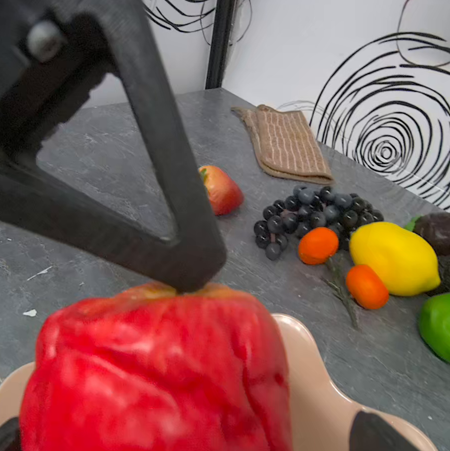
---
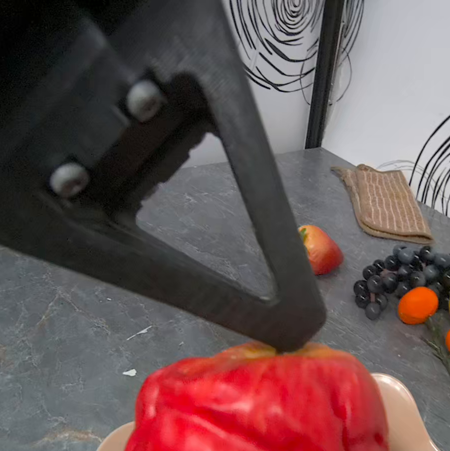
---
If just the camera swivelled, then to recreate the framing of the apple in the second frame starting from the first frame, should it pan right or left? left
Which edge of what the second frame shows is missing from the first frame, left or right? left
